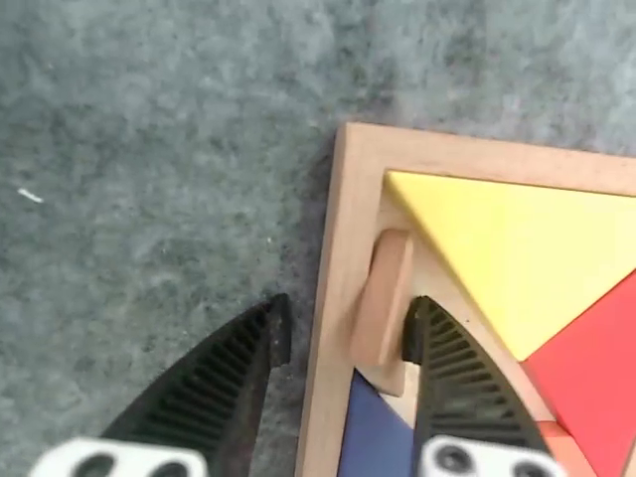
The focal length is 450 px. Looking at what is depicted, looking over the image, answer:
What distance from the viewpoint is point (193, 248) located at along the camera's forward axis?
0.354 feet

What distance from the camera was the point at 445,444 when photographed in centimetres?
7.6

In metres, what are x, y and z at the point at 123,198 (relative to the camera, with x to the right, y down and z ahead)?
(-0.046, -0.009, 0.101)

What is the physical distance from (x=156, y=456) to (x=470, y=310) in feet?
0.294

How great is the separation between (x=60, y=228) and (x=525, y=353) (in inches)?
4.89

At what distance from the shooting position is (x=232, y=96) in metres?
0.101

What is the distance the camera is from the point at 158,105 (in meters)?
0.098

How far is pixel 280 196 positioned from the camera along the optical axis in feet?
0.360

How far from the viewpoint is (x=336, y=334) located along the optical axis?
113 millimetres

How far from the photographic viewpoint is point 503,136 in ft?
0.389

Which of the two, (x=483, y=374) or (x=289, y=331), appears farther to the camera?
(x=289, y=331)

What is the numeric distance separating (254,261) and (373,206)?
33 millimetres

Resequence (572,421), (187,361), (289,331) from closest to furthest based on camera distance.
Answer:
(187,361), (289,331), (572,421)

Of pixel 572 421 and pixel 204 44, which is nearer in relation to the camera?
pixel 204 44

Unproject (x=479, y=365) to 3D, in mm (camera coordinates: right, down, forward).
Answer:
(33, 28, 98)

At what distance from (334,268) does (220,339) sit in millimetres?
31

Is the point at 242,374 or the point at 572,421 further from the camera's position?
the point at 572,421

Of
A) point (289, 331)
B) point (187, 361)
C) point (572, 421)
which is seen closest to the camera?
point (187, 361)

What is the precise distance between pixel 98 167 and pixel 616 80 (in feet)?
0.438

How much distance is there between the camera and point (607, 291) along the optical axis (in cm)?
13.0

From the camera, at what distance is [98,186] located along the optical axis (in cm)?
9.9

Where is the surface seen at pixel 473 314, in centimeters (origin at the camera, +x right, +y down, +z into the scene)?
(4.2, 2.2, 12.9)

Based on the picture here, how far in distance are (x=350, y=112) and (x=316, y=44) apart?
17mm
